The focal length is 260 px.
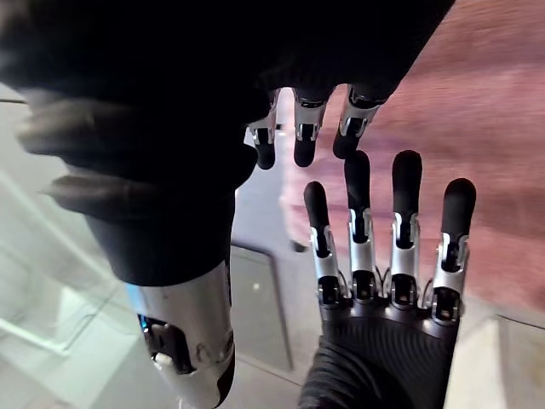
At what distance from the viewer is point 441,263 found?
143 mm

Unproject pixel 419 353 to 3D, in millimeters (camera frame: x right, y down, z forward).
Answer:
(90, 82, 151)

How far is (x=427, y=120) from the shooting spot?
0.190m

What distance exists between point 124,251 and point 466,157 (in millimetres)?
233

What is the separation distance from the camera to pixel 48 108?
4.4cm

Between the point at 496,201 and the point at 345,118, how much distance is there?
0.166m

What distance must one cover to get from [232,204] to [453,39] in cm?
18.0

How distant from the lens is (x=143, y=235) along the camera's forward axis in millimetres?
63

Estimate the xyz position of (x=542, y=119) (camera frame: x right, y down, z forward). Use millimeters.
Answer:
(176, -59, 159)

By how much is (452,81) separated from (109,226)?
0.691 feet

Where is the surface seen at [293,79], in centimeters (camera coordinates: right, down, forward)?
(0.7, -3.4, 6.5)

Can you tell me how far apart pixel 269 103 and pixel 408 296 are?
0.475ft

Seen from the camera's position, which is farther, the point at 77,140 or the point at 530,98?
the point at 530,98

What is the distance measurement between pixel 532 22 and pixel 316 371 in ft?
0.777

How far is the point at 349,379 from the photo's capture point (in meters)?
0.159

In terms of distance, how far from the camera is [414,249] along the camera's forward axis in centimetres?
15.7

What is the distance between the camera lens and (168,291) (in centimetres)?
7.6

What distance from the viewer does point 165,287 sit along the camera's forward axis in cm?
7.5

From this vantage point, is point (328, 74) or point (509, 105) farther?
point (509, 105)

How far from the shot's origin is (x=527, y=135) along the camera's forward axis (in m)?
0.169

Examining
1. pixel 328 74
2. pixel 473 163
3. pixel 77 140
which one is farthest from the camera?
pixel 473 163

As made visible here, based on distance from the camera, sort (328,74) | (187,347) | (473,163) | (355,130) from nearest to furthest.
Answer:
1. (328,74)
2. (187,347)
3. (355,130)
4. (473,163)

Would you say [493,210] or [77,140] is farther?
[493,210]
